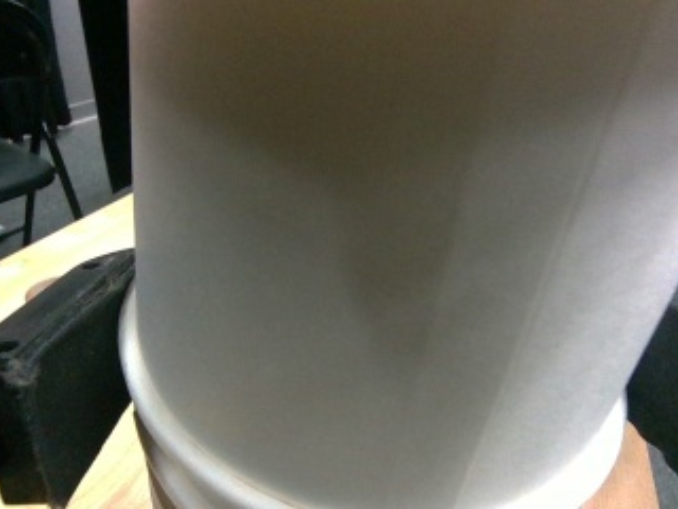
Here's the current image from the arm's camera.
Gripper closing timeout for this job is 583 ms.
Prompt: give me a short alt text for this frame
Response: Close-up of a plain white cup between black gripper fingers above a wooden table.

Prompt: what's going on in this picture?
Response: A white, paper-like cup fills most of the view between two black gripper fingers over a light wooden surface, with a dark chair in the background.

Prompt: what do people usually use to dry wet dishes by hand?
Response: a dish towel

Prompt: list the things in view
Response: white paper cup, black gripper fingers, wooden tabletop, dark chair

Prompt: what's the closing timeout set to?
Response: 583 ms

Prompt: distance between the point at x=83, y=164 and the top cup near x=401, y=213? Answer in m.
Response: 2.406 m.

